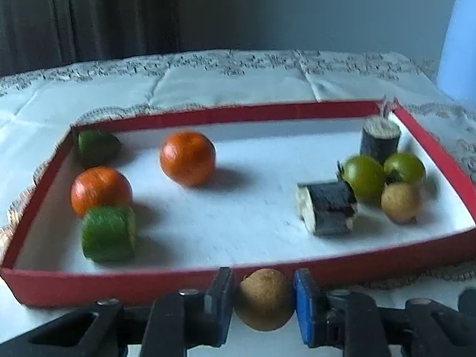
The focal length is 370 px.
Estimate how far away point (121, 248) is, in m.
0.206
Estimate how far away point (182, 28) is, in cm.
124.5
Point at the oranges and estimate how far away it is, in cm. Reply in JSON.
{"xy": [187, 158], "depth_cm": 26.8}
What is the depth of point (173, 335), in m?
0.078
